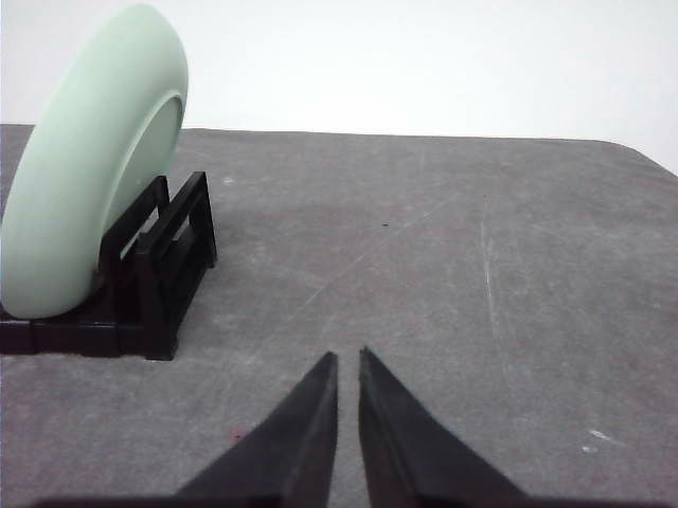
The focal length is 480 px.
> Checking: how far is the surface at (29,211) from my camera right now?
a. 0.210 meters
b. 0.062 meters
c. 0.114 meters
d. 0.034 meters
a
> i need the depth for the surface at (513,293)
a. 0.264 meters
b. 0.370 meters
b
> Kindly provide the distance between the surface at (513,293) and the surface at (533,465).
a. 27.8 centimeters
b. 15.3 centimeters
b
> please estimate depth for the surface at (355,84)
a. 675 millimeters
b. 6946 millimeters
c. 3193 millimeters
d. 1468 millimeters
a
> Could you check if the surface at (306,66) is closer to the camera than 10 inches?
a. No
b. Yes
a
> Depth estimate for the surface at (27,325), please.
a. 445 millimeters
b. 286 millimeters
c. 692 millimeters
b
